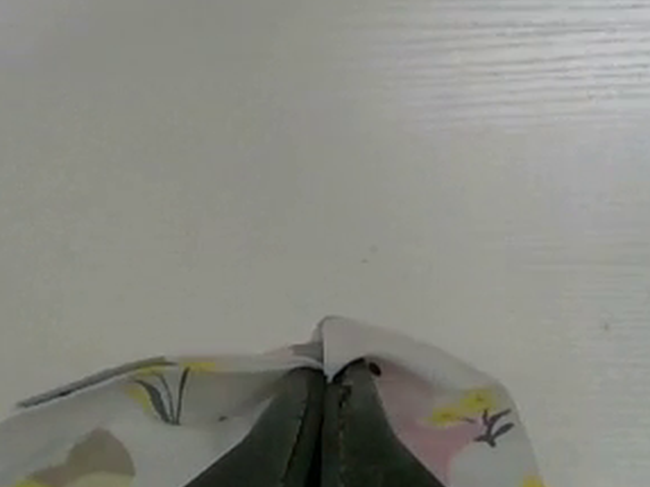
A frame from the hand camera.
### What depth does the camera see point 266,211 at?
37.3 cm

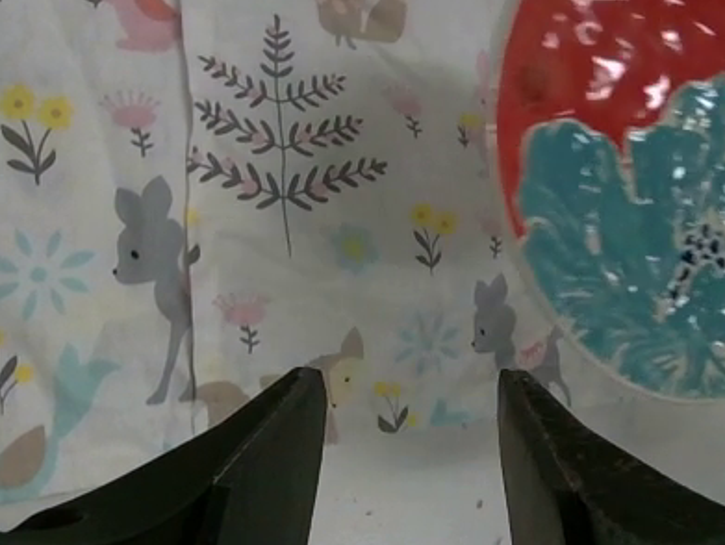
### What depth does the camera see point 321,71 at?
37.9 cm

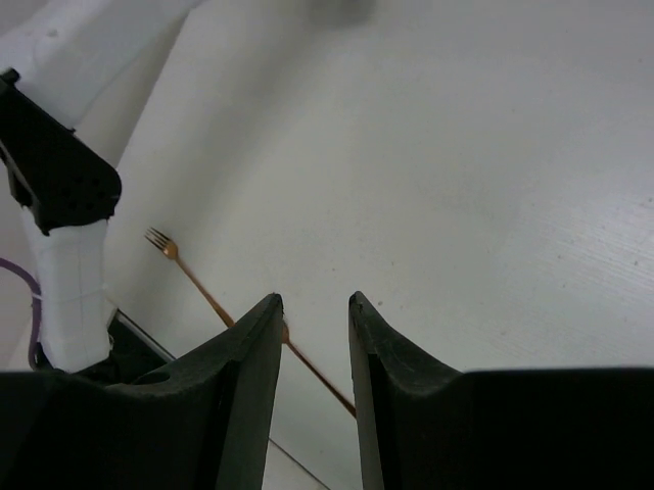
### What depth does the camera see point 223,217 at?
56.8 cm

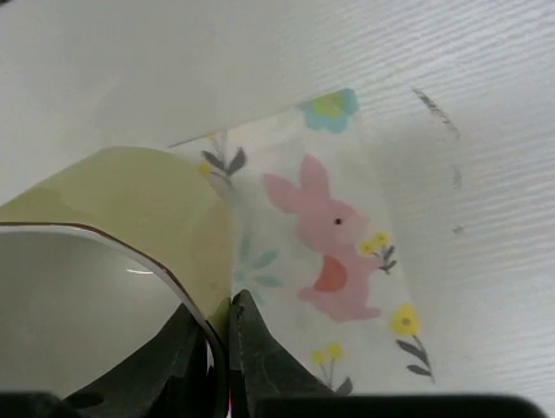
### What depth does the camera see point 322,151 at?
23.0 cm

